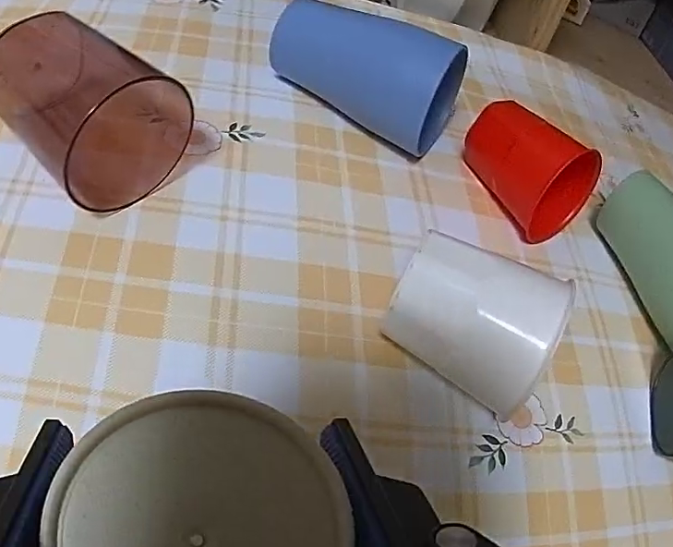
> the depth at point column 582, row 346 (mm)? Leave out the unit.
288
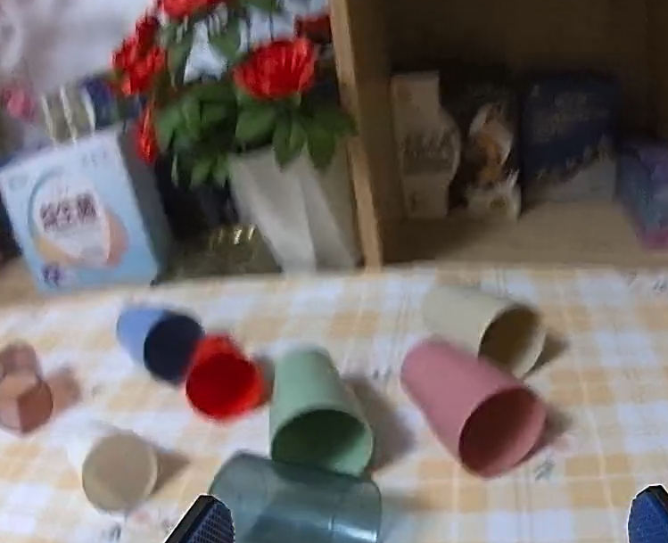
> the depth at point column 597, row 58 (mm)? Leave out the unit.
769
